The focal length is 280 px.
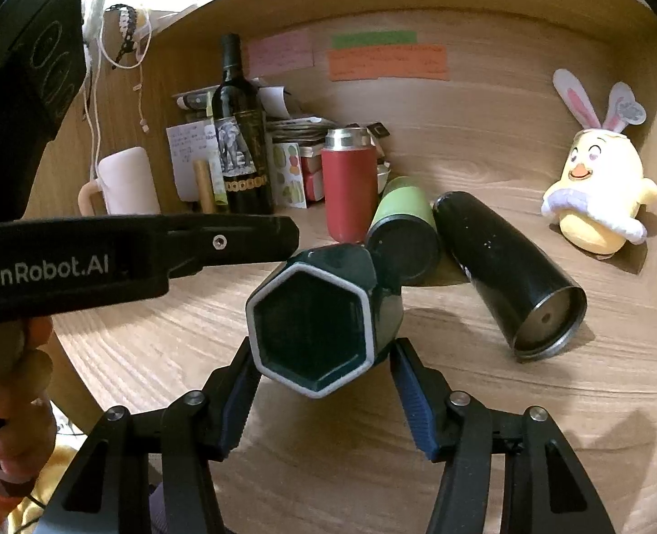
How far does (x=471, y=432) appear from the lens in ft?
0.193

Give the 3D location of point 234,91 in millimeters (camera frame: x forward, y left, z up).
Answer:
(320, 130, 245)

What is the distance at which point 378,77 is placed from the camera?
391 mm

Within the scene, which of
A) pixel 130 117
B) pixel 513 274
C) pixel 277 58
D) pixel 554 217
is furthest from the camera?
pixel 277 58

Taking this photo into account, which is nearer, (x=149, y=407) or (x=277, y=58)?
(x=149, y=407)

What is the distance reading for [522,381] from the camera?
138mm

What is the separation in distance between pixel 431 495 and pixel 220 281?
256 millimetres

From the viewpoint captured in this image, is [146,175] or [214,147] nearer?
[146,175]

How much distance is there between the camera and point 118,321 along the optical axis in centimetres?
21.6

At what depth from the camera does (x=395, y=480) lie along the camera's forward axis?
10.2 cm

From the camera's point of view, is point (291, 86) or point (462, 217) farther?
point (291, 86)

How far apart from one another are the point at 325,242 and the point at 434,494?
0.280 metres

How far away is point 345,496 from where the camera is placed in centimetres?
9.7

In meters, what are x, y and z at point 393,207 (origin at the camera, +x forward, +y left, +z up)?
(0.236, -0.056, 0.051)

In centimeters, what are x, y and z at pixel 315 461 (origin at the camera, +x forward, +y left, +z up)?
(11.5, 0.6, -9.6)

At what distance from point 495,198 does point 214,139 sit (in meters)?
0.469

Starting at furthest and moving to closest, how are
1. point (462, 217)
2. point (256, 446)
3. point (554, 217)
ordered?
point (554, 217) → point (462, 217) → point (256, 446)

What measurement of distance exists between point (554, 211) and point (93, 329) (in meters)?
0.564

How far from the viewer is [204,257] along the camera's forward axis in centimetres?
8.0

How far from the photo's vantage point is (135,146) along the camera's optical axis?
0.362 meters

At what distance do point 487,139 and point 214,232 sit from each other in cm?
45.6

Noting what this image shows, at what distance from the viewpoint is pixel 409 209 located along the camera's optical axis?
226mm

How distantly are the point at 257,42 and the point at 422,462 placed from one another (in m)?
0.668
